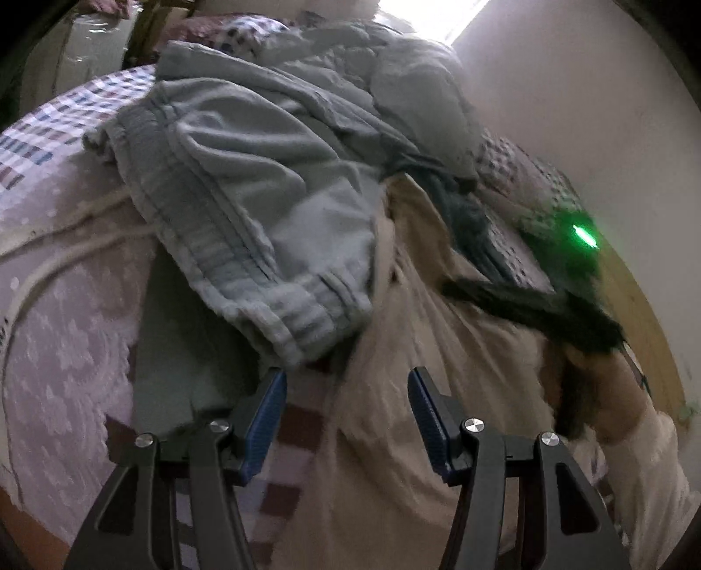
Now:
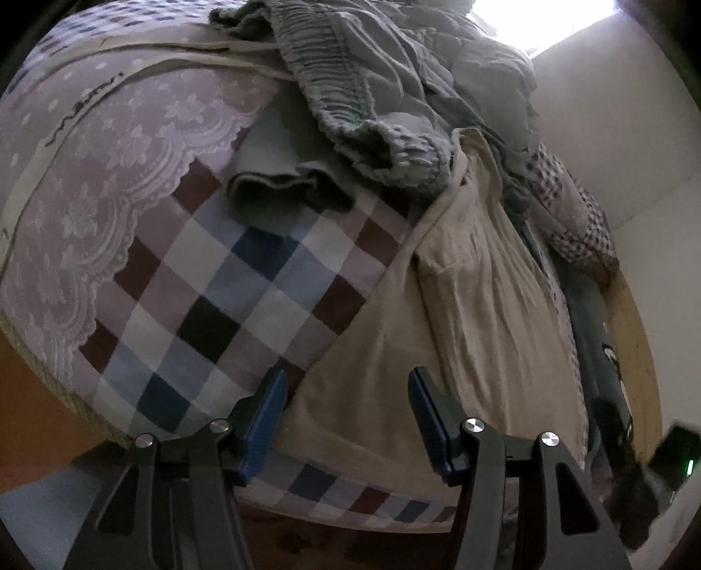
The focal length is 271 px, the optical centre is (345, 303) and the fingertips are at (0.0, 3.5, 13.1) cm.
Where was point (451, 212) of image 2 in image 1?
[379, 348]
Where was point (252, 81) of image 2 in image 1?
[124, 257]
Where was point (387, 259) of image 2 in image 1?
[314, 444]
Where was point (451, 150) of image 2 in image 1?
[371, 247]
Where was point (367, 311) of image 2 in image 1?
[306, 497]
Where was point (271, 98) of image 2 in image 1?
[149, 270]
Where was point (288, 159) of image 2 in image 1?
[183, 375]
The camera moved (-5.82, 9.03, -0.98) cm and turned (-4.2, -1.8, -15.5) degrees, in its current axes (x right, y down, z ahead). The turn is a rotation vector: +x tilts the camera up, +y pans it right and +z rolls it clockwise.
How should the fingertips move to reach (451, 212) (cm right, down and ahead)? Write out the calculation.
Same point in image 1: (379, 348)
Lens distortion: too large to triangulate
Estimated depth ~ 18.0 cm
Right of the camera ~ 7.8 cm
Down from the camera ~ -6.7 cm
From the fingertips = (right, down, depth) - fingertips = (7.8, -6.7, 18.0) - (0.0, 3.5, 13.1) = (7.8, -10.2, 4.9) cm
Between the fingers? no
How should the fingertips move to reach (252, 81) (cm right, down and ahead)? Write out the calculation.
Same point in image 1: (124, 257)
Lens distortion: too large to triangulate
Estimated depth ~ 14.2 cm
Right of the camera ~ -7.0 cm
Down from the camera ~ -16.6 cm
From the fingertips = (right, down, depth) - fingertips = (-7.0, -16.6, 14.2) - (0.0, 3.5, 13.1) = (-7.0, -20.1, 1.1) cm
Between the fingers? no
